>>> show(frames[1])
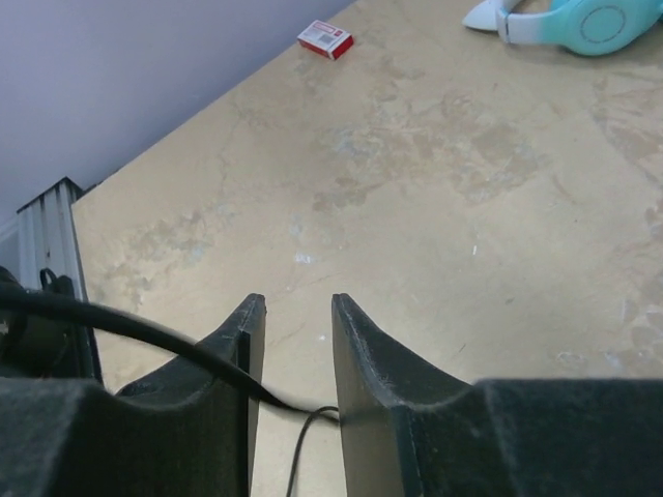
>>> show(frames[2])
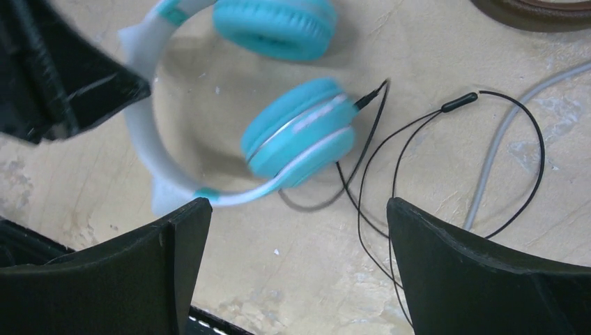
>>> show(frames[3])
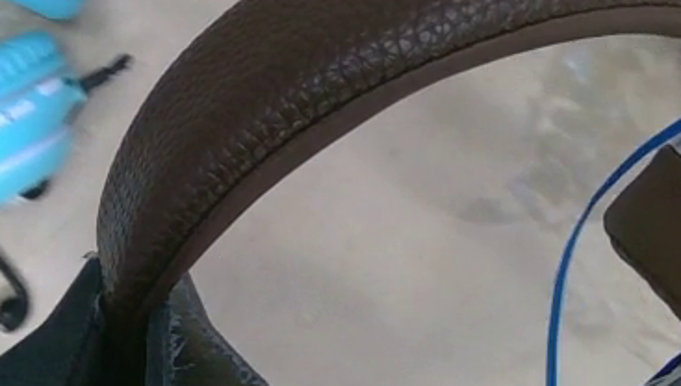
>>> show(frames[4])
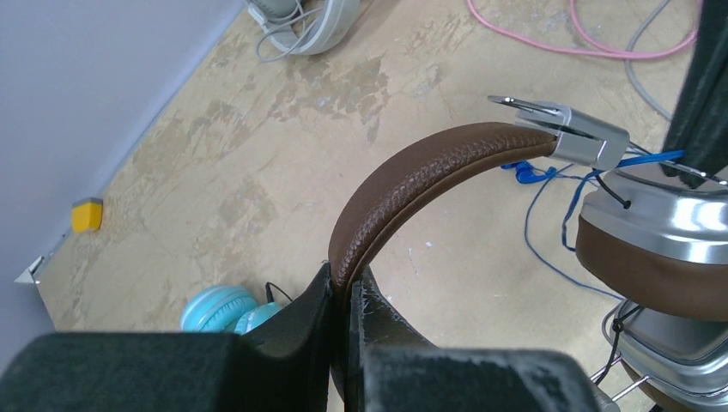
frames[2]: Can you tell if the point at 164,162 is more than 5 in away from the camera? yes
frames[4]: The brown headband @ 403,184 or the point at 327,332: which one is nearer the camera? the point at 327,332
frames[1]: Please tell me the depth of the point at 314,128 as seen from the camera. 21.2 in
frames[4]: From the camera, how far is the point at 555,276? 13.6 in
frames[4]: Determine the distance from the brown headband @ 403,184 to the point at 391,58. 15.6 in
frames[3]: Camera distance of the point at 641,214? 7.5 in
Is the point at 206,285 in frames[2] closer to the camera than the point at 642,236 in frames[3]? no
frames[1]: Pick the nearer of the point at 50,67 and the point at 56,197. the point at 50,67
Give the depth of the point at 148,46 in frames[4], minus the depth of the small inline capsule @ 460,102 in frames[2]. 12.4 in
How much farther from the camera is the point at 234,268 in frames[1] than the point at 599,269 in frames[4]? 12.6 in
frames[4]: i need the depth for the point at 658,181 5.4 in
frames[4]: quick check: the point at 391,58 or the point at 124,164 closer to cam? the point at 391,58
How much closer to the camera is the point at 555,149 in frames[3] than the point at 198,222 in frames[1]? 3.1 in
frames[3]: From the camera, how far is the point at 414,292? 17.1 in
